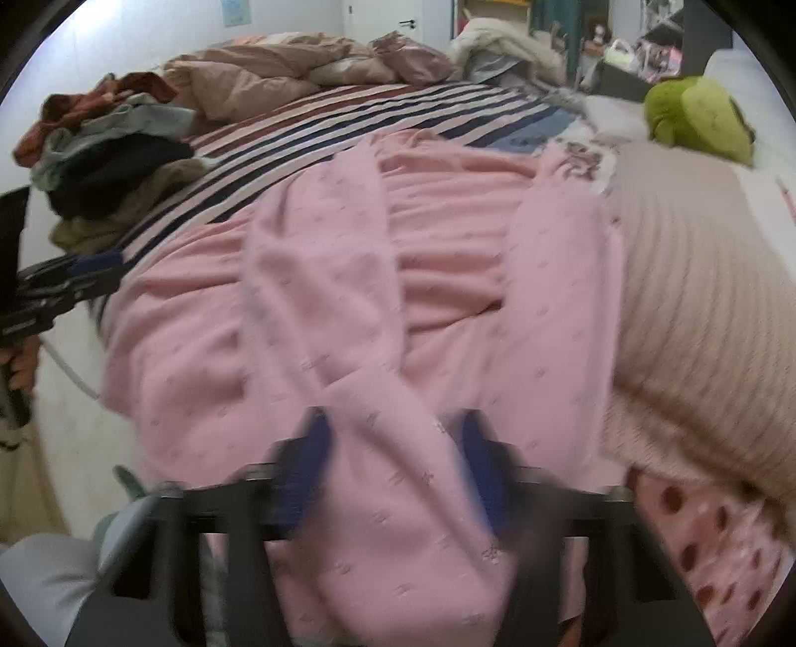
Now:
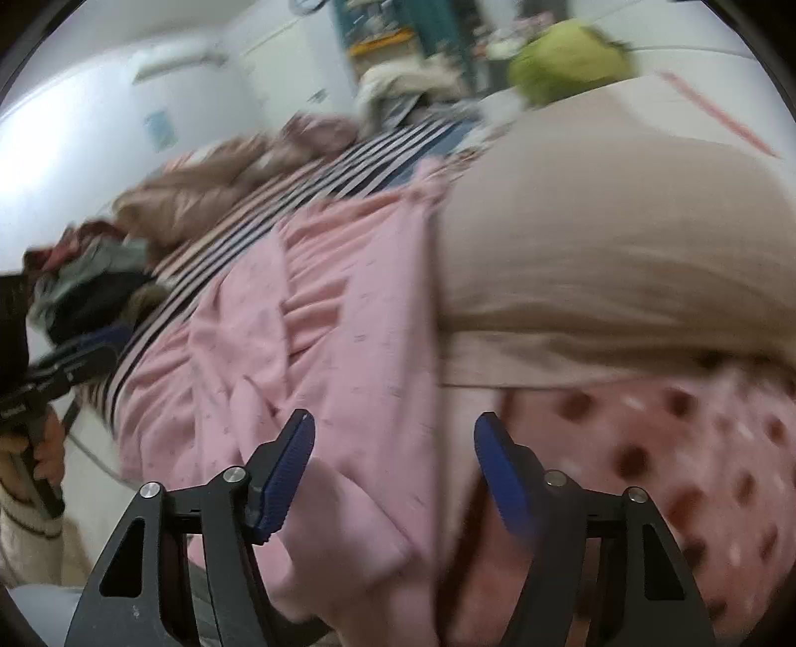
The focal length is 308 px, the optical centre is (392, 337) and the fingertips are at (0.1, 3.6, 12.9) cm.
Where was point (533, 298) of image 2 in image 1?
[692, 399]
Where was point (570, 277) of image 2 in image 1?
[725, 397]
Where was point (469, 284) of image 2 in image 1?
[650, 355]
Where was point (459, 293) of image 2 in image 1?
[634, 356]
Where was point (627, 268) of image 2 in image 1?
[757, 411]
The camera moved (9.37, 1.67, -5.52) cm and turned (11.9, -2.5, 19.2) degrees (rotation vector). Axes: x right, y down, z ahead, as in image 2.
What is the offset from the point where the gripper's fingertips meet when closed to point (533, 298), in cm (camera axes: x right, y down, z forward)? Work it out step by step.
In image 1: (692, 399)
Lens distortion: too large to triangulate
Estimated depth ≈ 14.7 cm
Right of the camera ≈ 7.3 cm
Down from the camera ≈ -2.0 cm
From the fingertips = (right, down, depth) − fingertips = (7.3, -2.0, 14.7) − (0.1, 3.6, 12.9) = (7.2, -5.6, 1.8) cm
Would the fingertips close on that exact spot? no
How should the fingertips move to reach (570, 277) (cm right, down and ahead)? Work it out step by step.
In image 1: (725, 397)
Lens distortion: too large to triangulate
Estimated depth ≈ 13.2 cm
Right of the camera ≈ 8.8 cm
Down from the camera ≈ -3.0 cm
From the fingertips = (right, down, depth) − fingertips = (8.8, -3.0, 13.2) − (0.1, 3.6, 12.9) = (8.7, -6.6, 0.3) cm
Would the fingertips close on that exact spot? no
